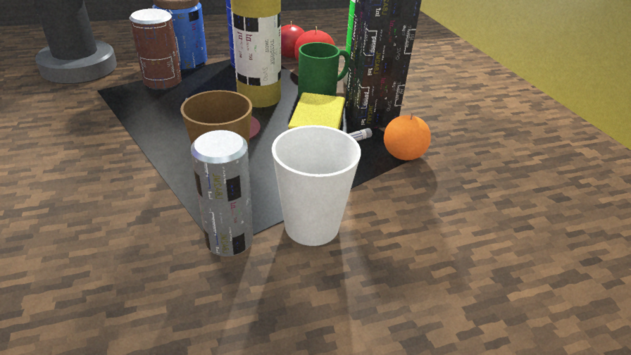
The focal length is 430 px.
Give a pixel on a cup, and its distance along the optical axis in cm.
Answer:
(314, 193), 43.0 cm

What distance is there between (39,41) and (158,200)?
0.617 metres

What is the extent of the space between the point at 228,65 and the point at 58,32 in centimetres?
29.1

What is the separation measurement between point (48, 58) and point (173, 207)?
1.478 feet

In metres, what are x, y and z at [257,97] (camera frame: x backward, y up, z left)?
(-0.722, 0.133, 0.097)

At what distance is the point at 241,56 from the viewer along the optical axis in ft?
2.245

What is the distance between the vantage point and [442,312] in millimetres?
433

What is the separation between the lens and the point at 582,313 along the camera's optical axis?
44.0 centimetres

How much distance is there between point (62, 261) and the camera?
460 millimetres

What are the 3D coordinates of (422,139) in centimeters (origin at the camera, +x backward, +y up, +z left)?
(-59.5, 5.3, -14.7)

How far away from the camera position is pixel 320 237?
484 millimetres

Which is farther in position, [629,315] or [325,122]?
[325,122]

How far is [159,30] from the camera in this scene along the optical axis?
0.701 meters

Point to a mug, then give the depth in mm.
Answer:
[320, 69], 711 mm

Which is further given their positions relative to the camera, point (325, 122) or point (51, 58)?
point (51, 58)

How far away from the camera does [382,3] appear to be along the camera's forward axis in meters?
0.573

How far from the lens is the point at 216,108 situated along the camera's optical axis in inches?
22.27

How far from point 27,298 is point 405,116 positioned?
0.495m

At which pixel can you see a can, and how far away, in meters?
(223, 191), 0.413 meters

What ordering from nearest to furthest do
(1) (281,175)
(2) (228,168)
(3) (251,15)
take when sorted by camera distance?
1. (2) (228,168)
2. (1) (281,175)
3. (3) (251,15)
